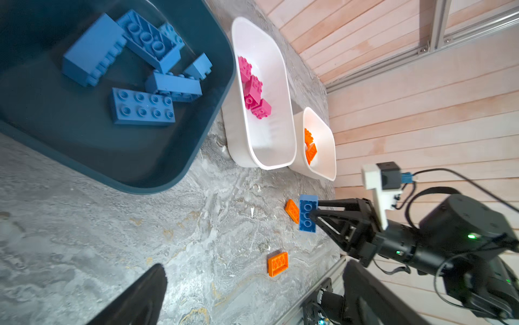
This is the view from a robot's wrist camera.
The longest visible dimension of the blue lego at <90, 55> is 69 millimetres.
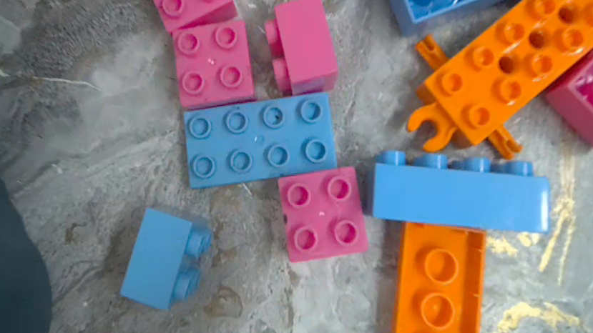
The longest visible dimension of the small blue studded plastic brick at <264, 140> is 64 millimetres.
